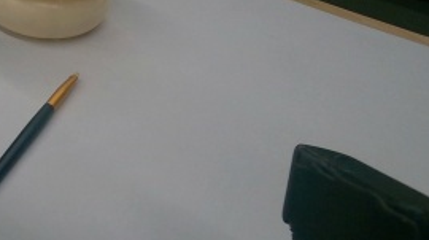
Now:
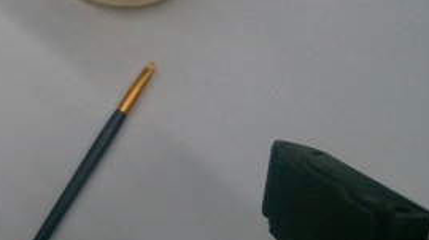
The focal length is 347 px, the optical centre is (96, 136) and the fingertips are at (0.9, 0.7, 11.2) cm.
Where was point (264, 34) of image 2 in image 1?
[172, 58]
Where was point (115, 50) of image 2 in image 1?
[42, 66]
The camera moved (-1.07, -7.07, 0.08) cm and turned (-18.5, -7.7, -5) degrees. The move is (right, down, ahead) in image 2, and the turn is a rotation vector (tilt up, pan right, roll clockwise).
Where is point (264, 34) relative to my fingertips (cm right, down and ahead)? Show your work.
Match in image 1: (172, 58)
Lens distortion: small
With the camera's turn undone = (172, 58) rotated by (18.5, 7.7, 5) degrees = (251, -70)
Disparity in y = -70 - 34 = -104 px
Pixels from centre = -70 - 136 = -206 px
Depth = (focal length * move down - pixels from centre * move ahead) / disparity = (347 * (-7.07) - (-206) * 0.08) / (-104) = (-2453.29 - (-16.48)) / (-104) = -2436.81 / (-104) = 23.4 cm
Right of the camera ≈ 11.5 cm
Down from the camera ≈ -7.0 cm
From the fingertips = (right, down, depth) - fingertips = (11.5, -7.0, 23.4) - (0.9, 0.7, 11.2) = (10.6, -7.7, 12.2) cm
Is that point where the fingertips would close? no
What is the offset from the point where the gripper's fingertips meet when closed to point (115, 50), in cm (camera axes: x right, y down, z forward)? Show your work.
Match in image 1: (42, 66)
Lens distortion: small
With the camera's turn undone = (42, 66) rotated by (18.5, 7.7, 5) degrees = (98, -65)
Disparity in y = -65 - 50 = -115 px
Pixels from centre = -65 - 136 = -201 px
Depth = (focal length * move down - pixels from centre * move ahead) / disparity = (347 * (-7.07) - (-201) * 0.08) / (-115) = (-2453.29 - (-16.08)) / (-115) = -2437.21 / (-115) = 21.2 cm
Right of the camera = (x - centre x) * depth / focal length = (115 - 96) * 21.2 / 347 = 1.2 cm
Down from the camera = (y - centre y) * depth / focal length = (50 - 136) * 21.2 / 347 = -5.3 cm
From the fingertips = (right, down, depth) - fingertips = (1.2, -5.3, 21.2) - (0.9, 0.7, 11.2) = (0.3, -6.0, 10.0) cm
Is that point where the fingertips would close? no
